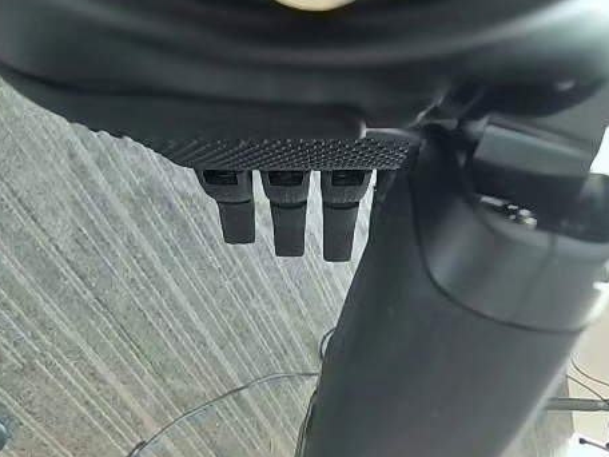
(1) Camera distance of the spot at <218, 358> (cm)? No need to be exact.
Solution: 79 centimetres.
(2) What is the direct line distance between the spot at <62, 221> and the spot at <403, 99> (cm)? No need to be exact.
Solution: Just about 64 centimetres.
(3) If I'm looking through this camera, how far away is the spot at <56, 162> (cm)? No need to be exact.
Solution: Estimated at 58 centimetres.
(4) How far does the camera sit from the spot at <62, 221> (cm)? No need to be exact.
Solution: 59 centimetres.
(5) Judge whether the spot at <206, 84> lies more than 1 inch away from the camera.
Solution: yes
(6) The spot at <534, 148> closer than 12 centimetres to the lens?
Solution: yes
